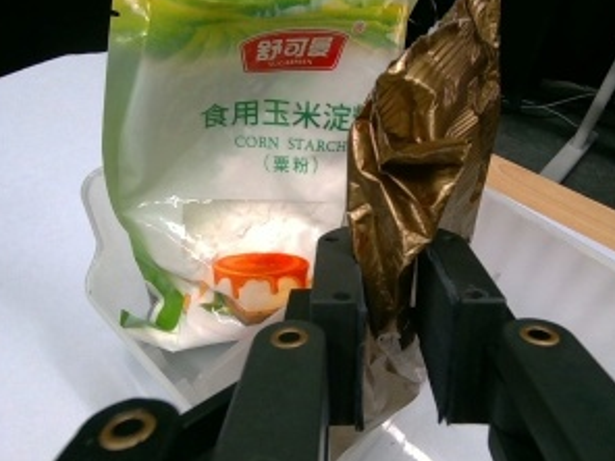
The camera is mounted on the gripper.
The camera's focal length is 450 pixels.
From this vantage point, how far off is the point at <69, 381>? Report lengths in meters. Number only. 0.227
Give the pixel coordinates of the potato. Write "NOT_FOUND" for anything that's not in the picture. NOT_FOUND
